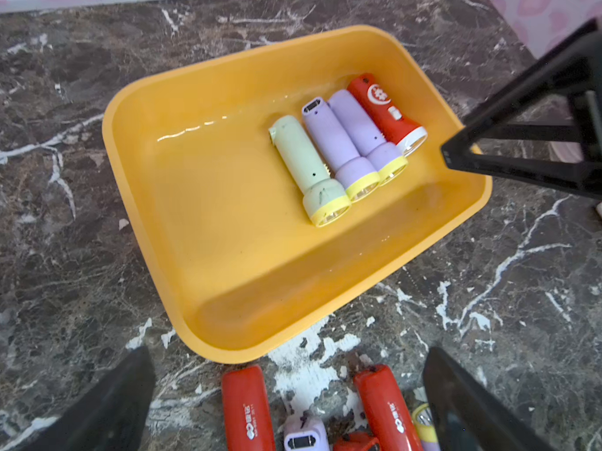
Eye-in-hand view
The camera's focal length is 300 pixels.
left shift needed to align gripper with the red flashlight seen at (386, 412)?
No
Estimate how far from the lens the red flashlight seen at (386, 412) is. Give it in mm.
248 millimeters
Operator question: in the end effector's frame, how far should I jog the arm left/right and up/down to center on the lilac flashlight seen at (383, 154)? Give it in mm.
Right: 109 millimeters and down: 29 millimeters
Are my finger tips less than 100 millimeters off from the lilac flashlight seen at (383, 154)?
No
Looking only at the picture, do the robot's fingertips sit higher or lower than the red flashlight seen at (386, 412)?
Higher
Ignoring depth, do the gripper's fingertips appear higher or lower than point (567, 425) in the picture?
Higher
